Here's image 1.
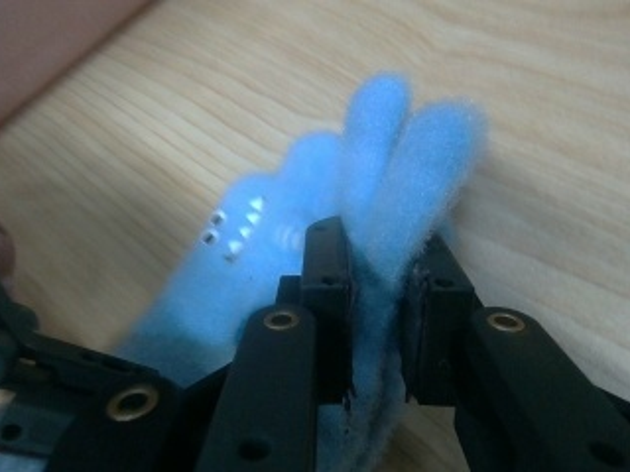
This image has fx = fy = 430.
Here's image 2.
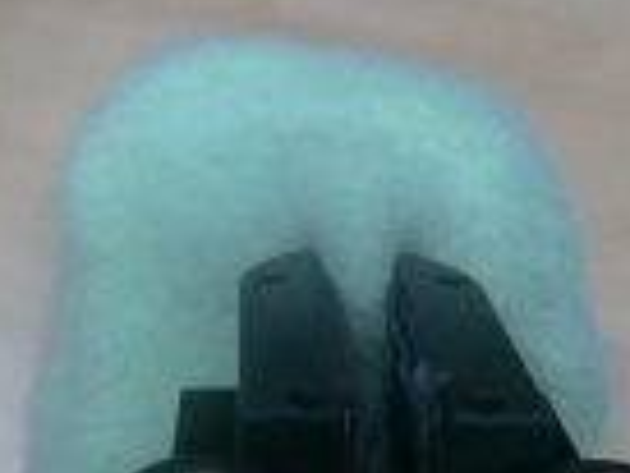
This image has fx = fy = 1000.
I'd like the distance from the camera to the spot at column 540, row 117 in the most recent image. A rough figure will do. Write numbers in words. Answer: two hundred eighty-two millimetres
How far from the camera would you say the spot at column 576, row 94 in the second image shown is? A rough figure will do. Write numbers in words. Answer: two hundred eighty-seven millimetres
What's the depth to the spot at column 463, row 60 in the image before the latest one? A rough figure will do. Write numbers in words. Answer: one hundred fifty-three millimetres
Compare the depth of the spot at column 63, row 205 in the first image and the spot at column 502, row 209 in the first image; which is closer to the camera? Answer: the spot at column 502, row 209 in the first image
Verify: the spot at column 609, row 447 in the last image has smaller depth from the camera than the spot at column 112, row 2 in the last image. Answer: yep
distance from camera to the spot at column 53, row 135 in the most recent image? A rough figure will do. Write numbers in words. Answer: two hundred sixty-nine millimetres
